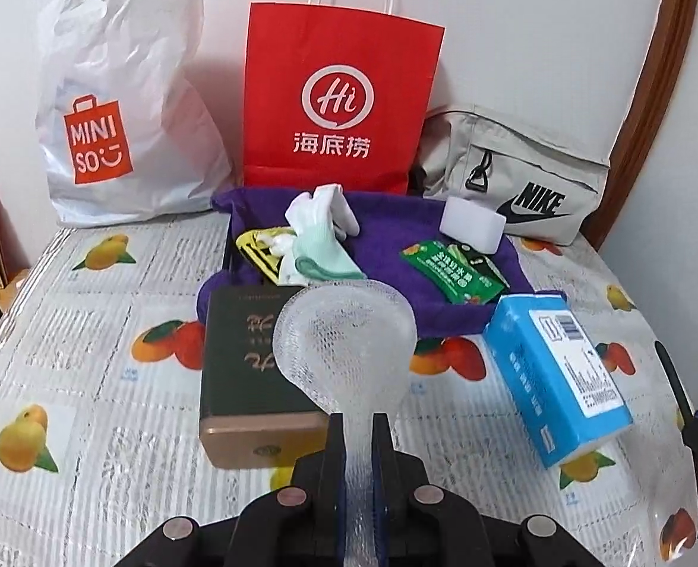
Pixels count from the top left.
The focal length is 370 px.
Find the depth of the purple towel @ (x=397, y=251). Round it.
Answer:
approximately 0.44 metres
Let me know the depth of the blue tissue pack @ (x=558, y=377). Round it.
Answer:
approximately 0.25 metres
Compare the white block @ (x=471, y=225) with the fruit-print tablecloth @ (x=64, y=335): which one is closer to the camera?
Answer:
the fruit-print tablecloth
How far is the purple towel @ (x=397, y=251) located from the blue tissue pack @ (x=558, y=377)? Round it.
Answer:
approximately 0.24 metres
hey which is further back, the white Miniso bag @ (x=123, y=96) or the red paper bag @ (x=337, y=109)
Answer:
the red paper bag
what depth is the grey Nike bag @ (x=515, y=186) at
Round it.
Answer:
approximately 0.48 metres
